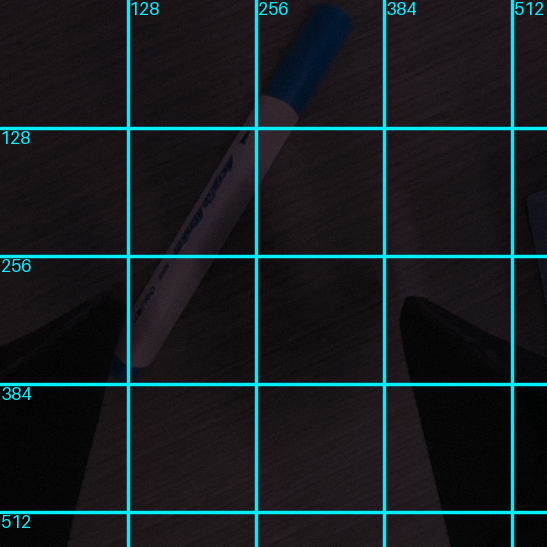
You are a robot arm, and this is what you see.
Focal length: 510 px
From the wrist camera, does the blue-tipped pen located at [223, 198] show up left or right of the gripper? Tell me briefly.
Hmm, left.

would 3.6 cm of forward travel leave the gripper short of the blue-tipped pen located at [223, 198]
No

